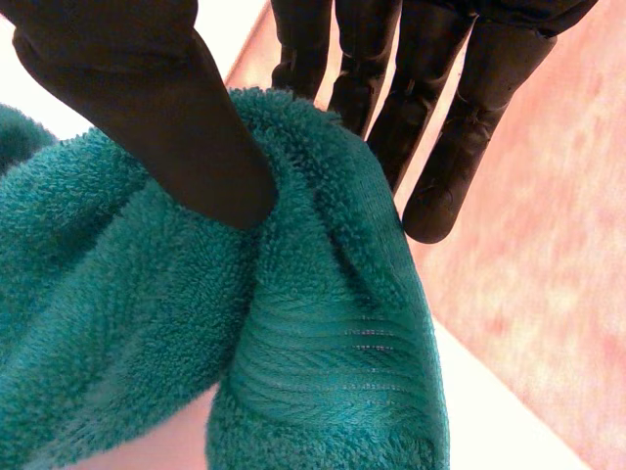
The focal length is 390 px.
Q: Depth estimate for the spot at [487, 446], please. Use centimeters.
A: I'd say 44.1 cm.
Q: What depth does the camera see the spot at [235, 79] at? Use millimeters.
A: Approximately 988 mm.
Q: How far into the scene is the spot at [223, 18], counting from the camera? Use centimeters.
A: Roughly 93.7 cm.
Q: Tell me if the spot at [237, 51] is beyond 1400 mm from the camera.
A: no
